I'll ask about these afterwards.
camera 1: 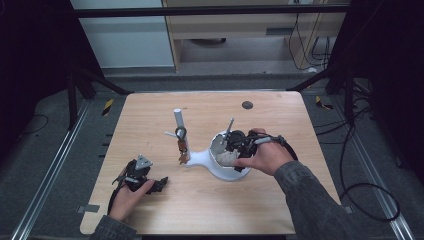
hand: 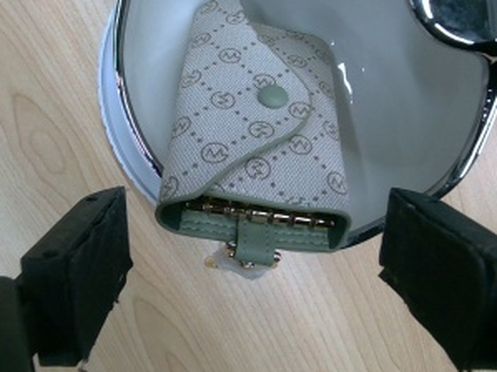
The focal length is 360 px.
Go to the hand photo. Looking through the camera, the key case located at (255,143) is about 0.114 metres away.
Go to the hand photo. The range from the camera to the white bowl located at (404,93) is 0.148 metres.
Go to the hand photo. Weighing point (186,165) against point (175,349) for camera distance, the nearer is point (186,165).
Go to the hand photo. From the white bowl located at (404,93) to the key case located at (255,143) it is 0.073 metres.
